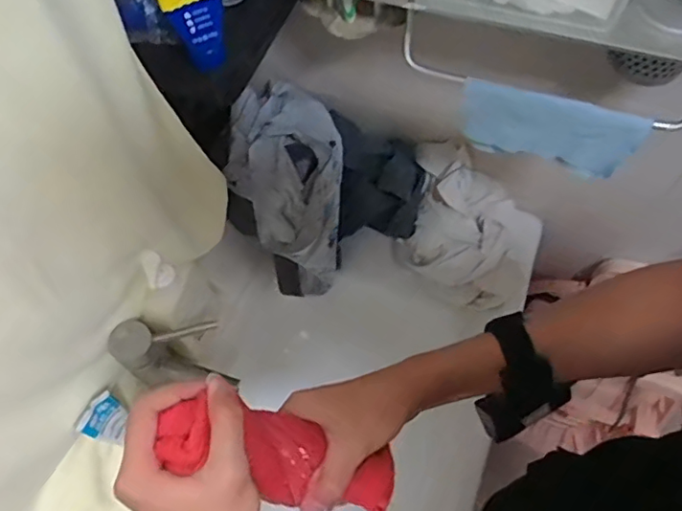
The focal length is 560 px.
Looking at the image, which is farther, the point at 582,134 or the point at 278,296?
the point at 278,296

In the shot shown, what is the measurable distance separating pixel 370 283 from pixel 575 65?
388 mm

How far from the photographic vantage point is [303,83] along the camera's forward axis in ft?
2.481

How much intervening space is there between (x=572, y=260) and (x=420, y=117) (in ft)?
1.128

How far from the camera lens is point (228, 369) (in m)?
0.816

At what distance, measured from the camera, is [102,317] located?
1.879ft

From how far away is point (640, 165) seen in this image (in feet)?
2.208

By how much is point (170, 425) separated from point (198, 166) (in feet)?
1.079

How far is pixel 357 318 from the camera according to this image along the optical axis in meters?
0.817

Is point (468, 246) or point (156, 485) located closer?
point (156, 485)

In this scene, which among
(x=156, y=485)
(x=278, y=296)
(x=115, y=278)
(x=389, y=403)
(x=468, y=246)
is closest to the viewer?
(x=156, y=485)

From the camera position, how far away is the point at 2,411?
0.490 meters

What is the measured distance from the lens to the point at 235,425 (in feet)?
1.064

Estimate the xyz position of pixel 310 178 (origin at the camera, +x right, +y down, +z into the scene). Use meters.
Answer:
(-0.040, -0.102, 0.751)

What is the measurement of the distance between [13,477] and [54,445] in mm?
48

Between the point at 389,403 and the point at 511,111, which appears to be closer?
the point at 389,403

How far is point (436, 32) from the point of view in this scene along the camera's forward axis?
570 mm

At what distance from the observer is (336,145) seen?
0.754 m

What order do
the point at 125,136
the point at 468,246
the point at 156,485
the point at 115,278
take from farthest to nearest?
the point at 468,246
the point at 115,278
the point at 125,136
the point at 156,485

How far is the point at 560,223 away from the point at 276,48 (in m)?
0.460

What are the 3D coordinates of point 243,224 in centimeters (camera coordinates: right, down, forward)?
(-13.8, -4.4, 80.3)

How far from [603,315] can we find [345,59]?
455mm

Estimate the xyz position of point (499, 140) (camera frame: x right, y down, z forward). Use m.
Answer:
(0.151, -0.110, 0.541)
